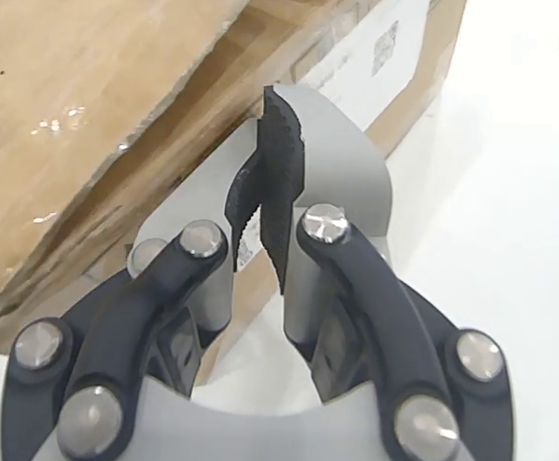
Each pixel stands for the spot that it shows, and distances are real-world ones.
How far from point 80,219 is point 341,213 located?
65 mm

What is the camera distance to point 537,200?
254 millimetres

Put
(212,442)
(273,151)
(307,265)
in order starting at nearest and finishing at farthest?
(212,442)
(307,265)
(273,151)

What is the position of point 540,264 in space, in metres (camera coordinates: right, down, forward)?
(0.136, 0.019, 0.244)

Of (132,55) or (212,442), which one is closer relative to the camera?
(212,442)

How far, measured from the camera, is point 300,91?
0.11 m

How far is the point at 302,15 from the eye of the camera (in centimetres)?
12.3

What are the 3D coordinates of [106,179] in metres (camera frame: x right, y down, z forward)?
(-0.045, -0.013, 0.113)

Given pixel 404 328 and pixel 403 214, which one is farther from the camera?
pixel 403 214

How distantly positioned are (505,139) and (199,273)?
24.6 cm

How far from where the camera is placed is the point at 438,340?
3.13 inches

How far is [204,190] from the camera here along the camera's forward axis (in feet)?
0.33

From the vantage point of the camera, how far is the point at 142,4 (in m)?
0.12

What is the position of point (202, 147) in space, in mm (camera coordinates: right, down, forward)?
(-21, -21, 114)

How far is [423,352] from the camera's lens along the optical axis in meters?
0.07

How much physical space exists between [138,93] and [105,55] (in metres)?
0.02

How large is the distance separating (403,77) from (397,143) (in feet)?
0.22

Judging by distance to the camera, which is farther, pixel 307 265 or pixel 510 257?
pixel 510 257

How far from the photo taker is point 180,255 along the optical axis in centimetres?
8.6

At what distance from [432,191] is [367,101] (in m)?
0.10

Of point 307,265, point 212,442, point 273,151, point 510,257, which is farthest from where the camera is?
point 510,257

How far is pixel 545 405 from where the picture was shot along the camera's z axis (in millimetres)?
224
